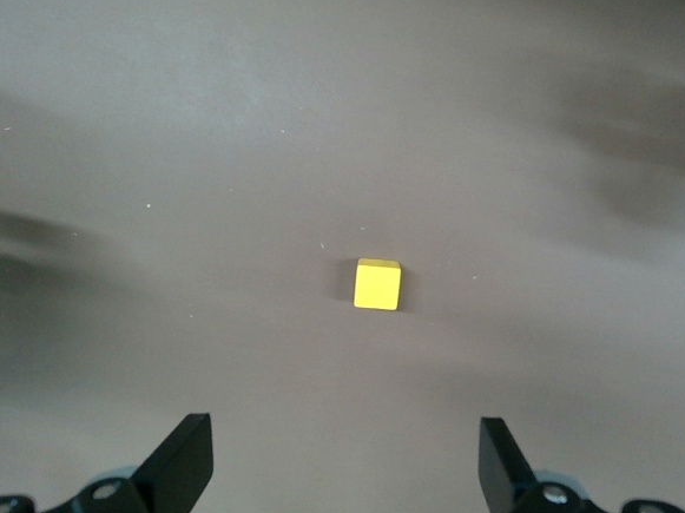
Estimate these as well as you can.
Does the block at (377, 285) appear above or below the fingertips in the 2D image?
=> The block at (377, 285) appears above the fingertips in the 2D image.
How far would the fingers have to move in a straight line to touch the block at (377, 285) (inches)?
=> Estimated at 14.1 inches.
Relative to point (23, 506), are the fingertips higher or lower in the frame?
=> In the frame, the fingertips appear higher than point (23, 506).
